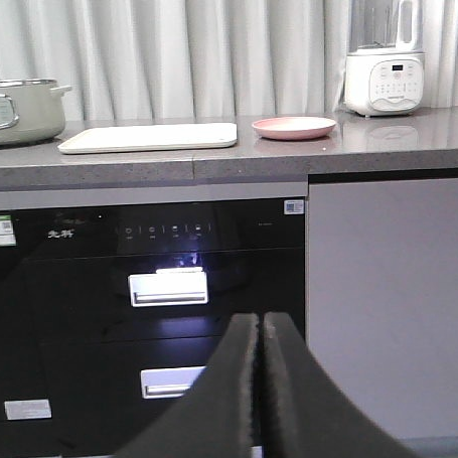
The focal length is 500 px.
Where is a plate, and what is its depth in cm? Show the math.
Pixel: (307, 131)
Opposite edges: (254, 128), (332, 128)
Apparent size = 332 - 254 = 78 px
Physical size ≈ 17.7 cm
Depth = focal length · physical size / apparent size = 500 · 17.7 / 78 = 113.5 cm
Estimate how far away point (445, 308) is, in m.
1.106
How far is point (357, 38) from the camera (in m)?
1.501
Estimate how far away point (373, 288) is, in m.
1.084
